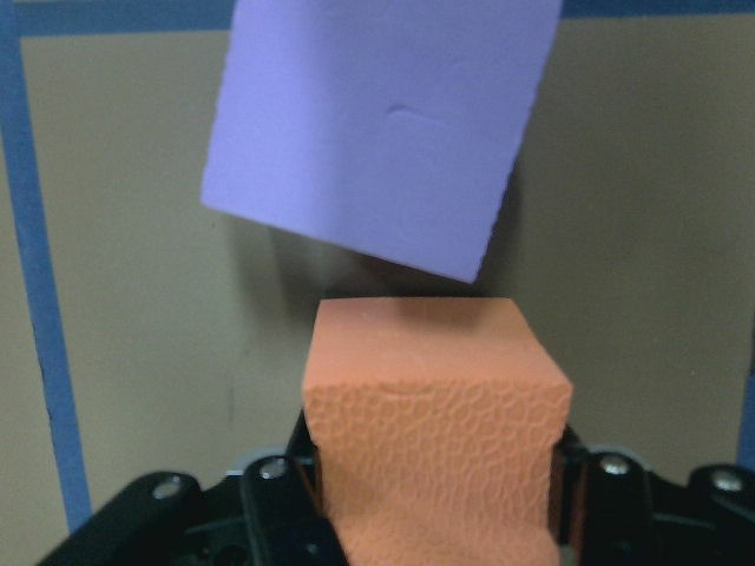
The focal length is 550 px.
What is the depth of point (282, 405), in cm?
19.0
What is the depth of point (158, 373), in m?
0.19
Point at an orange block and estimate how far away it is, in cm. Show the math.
Location: (437, 397)
Endpoints: (310, 432), (560, 432)
Size in pixels = 560 − 310 = 250 px
Physical size ≈ 5.6 cm
Distance from the camera = focal length × physical size ÷ size in pixels = 550 × 5.6 ÷ 250 = 12.3 cm
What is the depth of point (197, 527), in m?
0.10
